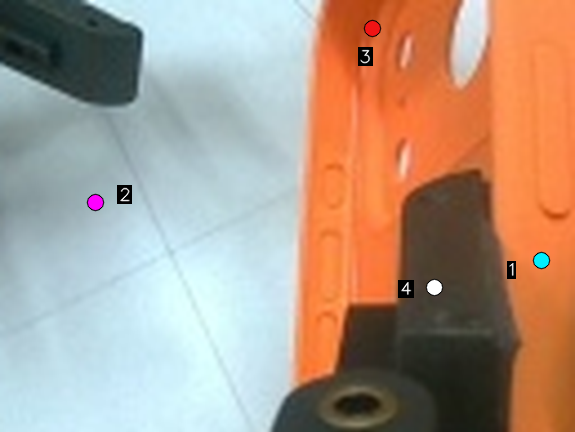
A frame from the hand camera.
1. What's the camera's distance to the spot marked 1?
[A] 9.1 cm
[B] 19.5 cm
[A]
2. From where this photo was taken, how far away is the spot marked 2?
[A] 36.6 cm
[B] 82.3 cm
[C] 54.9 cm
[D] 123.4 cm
[A]
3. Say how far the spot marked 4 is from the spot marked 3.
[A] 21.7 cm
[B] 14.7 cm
[B]
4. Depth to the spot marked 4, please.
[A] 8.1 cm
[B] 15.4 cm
[A]
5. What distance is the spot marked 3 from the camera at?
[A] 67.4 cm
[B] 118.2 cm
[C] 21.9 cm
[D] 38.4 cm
[C]
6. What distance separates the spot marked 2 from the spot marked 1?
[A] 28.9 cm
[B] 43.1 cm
[A]
